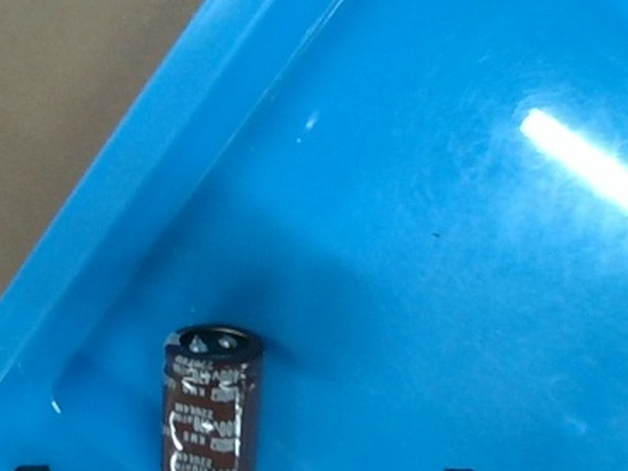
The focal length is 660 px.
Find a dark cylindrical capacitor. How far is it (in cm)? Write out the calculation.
Pixel: (212, 359)
Endpoints: (162, 431), (254, 436)
Size in pixels = sqrt((254 - 162)^2 + (436 - 431)^2) = 92 px
Physical size ≈ 2.7 cm
Distance from the camera = focal length * physical size / size in pixels = 660 * 2.7 / 92 = 19.4 cm
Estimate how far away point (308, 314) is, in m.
0.208
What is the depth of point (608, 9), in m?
0.179
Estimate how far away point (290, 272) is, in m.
0.205
